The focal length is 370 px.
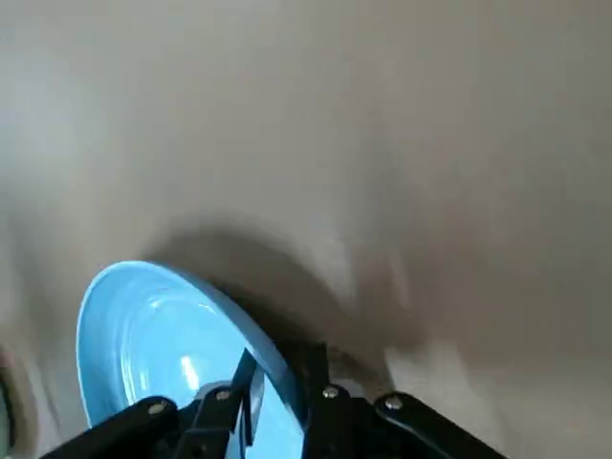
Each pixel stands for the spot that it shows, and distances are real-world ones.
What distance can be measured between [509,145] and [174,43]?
16.0 centimetres

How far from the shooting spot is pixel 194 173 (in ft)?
0.617

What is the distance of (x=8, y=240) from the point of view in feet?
1.073

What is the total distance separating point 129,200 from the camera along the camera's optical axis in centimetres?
22.0

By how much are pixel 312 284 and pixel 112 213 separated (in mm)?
148

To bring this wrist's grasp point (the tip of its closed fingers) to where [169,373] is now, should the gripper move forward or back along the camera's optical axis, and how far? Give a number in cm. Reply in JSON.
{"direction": "forward", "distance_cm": 6.3}

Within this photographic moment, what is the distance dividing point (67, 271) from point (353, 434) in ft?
0.892

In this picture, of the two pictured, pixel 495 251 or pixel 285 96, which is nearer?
pixel 495 251

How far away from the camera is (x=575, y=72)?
0.335ft

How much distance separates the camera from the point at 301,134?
0.499ft

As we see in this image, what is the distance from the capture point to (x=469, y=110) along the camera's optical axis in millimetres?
117

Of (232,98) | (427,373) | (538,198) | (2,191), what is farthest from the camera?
(2,191)

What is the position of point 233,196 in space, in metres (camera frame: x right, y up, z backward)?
(-0.035, 0.017, -0.177)

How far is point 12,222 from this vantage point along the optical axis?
0.314 metres

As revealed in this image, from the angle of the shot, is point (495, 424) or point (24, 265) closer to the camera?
point (495, 424)

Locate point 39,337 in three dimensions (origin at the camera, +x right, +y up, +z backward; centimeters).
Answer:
(-23.9, -9.5, -32.8)

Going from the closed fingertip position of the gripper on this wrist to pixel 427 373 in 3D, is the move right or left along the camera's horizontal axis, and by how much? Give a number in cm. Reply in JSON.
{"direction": "right", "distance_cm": 5.4}

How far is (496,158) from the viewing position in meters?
0.116

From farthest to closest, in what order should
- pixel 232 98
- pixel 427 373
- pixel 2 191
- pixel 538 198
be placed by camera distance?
pixel 2 191
pixel 232 98
pixel 427 373
pixel 538 198

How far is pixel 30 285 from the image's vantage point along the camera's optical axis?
0.319 metres

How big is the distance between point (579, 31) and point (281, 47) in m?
0.101

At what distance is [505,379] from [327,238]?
8.0cm

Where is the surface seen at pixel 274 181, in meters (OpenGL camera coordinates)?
(-0.014, 0.022, -0.163)

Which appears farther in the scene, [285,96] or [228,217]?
[228,217]

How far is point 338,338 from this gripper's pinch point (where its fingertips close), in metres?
0.023

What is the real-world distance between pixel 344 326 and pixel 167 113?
139 millimetres

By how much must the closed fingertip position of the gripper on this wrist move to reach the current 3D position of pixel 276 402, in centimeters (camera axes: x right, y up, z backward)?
(-0.6, -2.4, -1.5)
